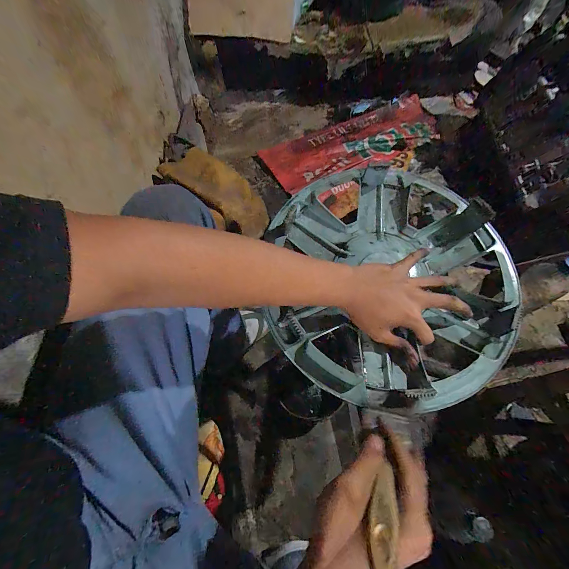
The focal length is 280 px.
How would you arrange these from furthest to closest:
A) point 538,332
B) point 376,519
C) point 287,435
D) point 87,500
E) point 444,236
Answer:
point 538,332 > point 287,435 > point 444,236 > point 87,500 > point 376,519

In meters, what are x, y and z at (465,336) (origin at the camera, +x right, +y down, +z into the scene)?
(0.245, 0.070, 0.374)

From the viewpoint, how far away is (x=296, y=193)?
432 millimetres

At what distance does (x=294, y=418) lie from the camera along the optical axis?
0.719 metres

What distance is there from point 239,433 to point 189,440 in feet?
1.226

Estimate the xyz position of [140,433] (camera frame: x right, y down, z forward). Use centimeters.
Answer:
(-18.2, 18.9, 35.0)

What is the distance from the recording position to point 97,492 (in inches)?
12.37

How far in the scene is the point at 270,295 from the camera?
28.6 centimetres

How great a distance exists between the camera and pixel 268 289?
0.282 metres

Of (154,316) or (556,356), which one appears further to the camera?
(556,356)

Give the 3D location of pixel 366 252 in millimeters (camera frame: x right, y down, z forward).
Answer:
(124, -49, 418)

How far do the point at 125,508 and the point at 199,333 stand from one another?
0.715 feet

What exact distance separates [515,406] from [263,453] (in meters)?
0.639

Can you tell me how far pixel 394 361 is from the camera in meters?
0.364

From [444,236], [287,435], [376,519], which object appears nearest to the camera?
[376,519]

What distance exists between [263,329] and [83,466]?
19.83 inches

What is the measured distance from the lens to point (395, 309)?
0.348 m

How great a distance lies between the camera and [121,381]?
352 mm

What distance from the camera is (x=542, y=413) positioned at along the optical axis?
2.130 feet

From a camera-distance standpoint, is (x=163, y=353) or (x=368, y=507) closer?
(x=368, y=507)

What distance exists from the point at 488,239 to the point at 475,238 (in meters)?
0.017

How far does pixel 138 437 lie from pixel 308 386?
47.6cm

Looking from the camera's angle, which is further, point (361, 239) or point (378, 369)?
point (361, 239)
